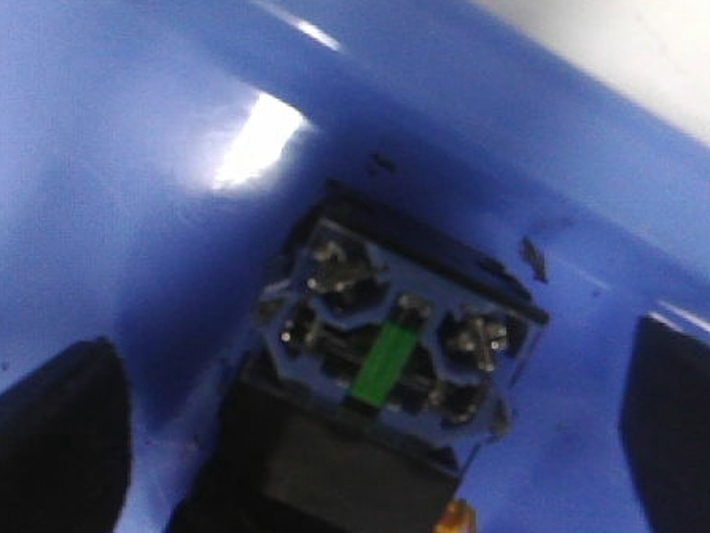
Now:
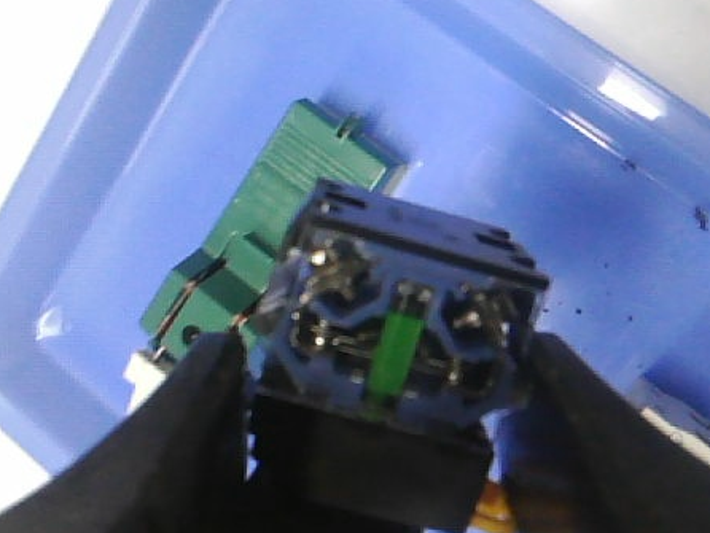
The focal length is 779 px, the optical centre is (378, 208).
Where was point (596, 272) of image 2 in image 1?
hidden
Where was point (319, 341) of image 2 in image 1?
moved
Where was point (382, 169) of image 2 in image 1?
out of view
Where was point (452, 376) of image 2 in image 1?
moved
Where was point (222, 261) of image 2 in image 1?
out of view
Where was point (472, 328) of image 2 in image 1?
moved
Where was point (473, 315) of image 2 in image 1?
moved
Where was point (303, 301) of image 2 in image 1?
moved
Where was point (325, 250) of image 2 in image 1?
moved
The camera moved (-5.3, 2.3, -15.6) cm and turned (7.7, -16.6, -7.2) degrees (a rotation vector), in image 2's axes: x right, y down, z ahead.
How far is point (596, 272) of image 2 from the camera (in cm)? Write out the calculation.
Match in image 1: hidden, so can't triangulate
Depth by eye ~ 28.5 cm
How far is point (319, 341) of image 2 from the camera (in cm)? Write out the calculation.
Match in image 1: it moved, so can't triangulate
Depth by eye ~ 10.8 cm
